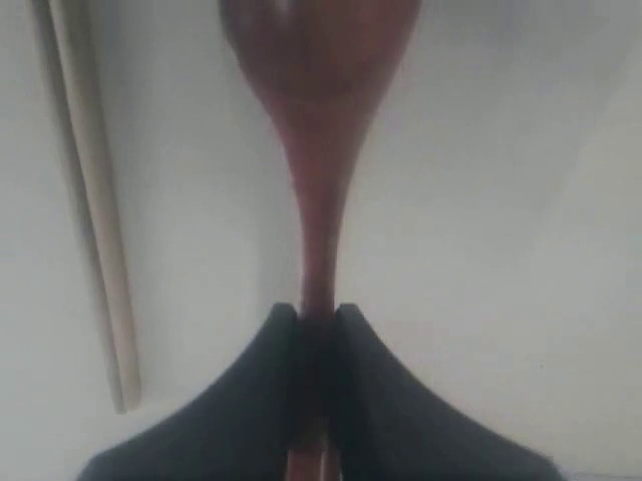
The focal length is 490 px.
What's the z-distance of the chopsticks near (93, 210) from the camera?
The camera is 17.0 centimeters from the chopsticks near (93, 210).
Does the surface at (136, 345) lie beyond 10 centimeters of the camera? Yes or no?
yes
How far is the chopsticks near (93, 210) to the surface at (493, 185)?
Roughly 13.1 centimeters in a straight line.
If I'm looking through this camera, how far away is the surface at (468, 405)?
Roughly 24.5 centimeters from the viewpoint.
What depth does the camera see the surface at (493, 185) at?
It's 15.1 centimeters away.
